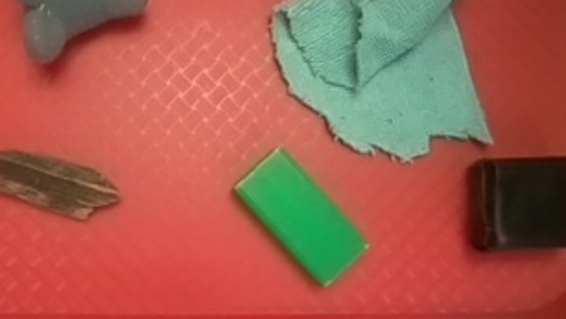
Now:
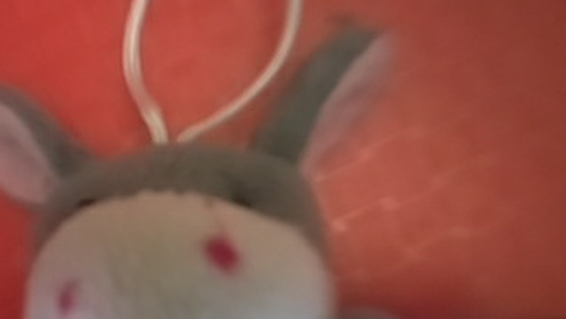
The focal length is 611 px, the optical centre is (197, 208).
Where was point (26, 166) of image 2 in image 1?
out of view
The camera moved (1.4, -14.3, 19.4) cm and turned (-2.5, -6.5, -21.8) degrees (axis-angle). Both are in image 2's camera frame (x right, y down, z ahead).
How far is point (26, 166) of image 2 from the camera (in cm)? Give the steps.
Match in image 1: out of view, so can't triangulate
Estimated depth ~ 8.8 cm
